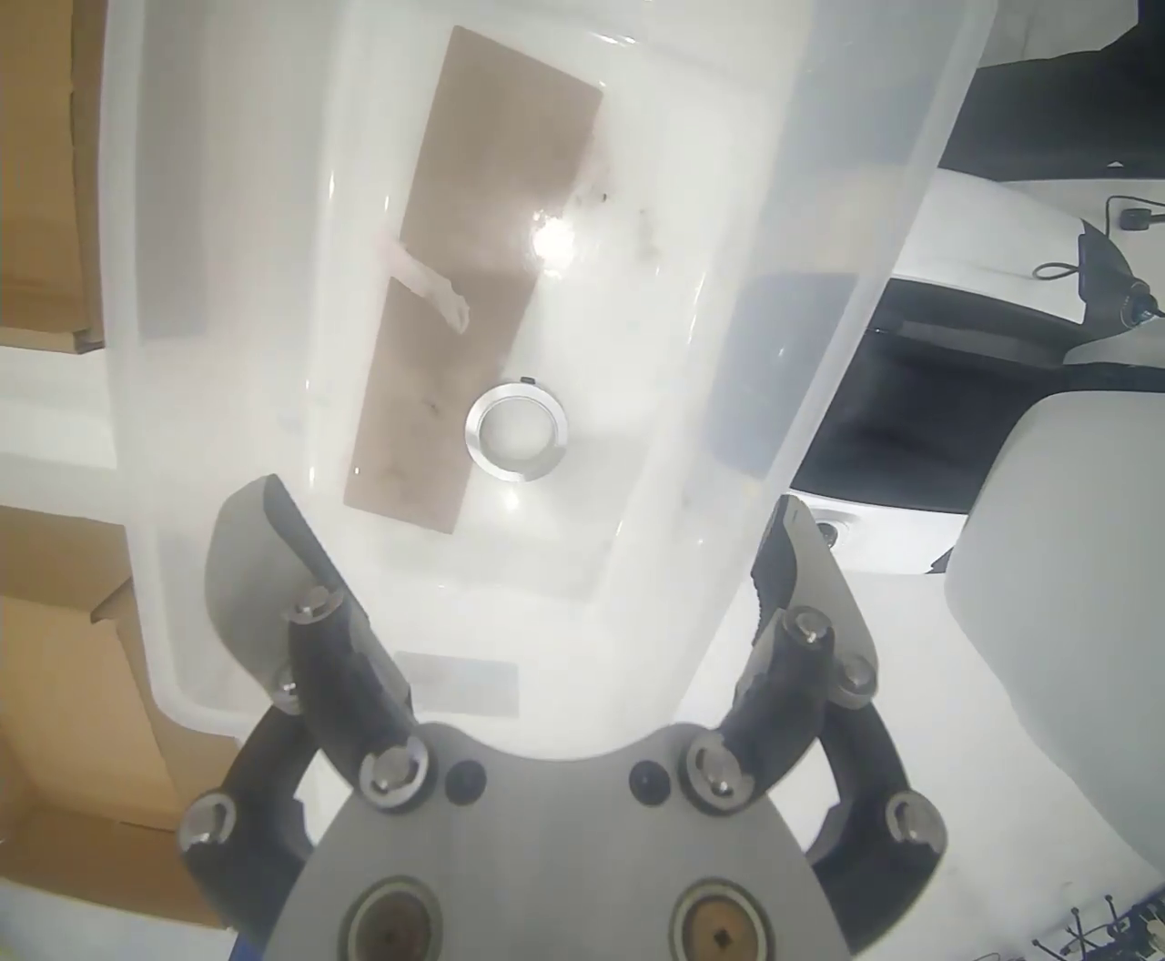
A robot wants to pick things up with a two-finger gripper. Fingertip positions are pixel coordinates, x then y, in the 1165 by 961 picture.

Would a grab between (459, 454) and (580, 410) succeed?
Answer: Yes

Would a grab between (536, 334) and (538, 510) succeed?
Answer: Yes

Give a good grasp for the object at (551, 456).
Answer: [[446, 418], [591, 440]]

